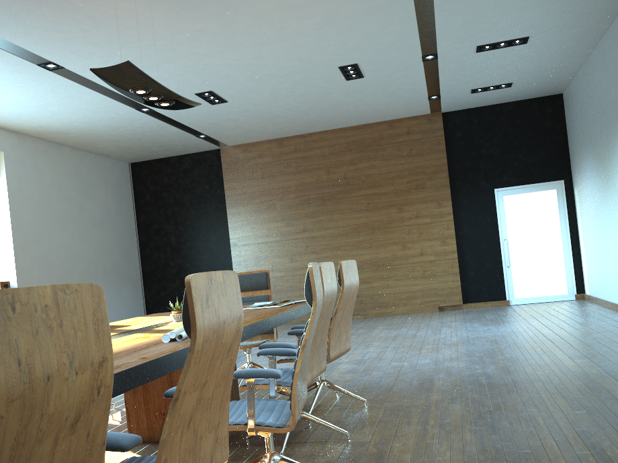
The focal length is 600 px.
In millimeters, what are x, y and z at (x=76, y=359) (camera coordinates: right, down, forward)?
(-462, 256, 1173)

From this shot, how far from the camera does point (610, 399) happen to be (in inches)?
155

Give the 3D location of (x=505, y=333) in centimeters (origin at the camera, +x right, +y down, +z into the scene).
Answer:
(247, 129, 743)

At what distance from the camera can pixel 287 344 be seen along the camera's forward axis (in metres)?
3.41

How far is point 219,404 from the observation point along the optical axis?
6.96 ft

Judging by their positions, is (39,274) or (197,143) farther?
(197,143)

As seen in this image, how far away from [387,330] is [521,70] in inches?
174

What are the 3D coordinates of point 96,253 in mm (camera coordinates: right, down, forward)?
(-3994, 425, 11166)

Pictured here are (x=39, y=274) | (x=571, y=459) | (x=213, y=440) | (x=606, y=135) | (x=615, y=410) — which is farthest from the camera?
(x=39, y=274)

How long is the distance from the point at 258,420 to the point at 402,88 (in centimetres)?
753

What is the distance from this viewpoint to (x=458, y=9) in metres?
6.61

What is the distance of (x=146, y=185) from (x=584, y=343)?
30.7 feet

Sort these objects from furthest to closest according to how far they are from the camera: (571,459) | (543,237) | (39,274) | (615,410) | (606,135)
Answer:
1. (543,237)
2. (39,274)
3. (606,135)
4. (615,410)
5. (571,459)

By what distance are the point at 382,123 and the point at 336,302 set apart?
3.55 metres

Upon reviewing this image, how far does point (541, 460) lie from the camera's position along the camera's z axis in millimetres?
2962

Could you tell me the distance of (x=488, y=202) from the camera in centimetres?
1104

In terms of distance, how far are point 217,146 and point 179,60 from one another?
195 inches

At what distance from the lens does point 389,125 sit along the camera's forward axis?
11421 mm

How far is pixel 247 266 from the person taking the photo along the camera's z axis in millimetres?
11994

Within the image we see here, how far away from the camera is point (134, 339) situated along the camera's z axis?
3.35 meters

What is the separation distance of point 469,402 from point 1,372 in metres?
3.78

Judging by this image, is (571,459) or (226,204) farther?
(226,204)

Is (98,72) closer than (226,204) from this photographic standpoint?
Yes
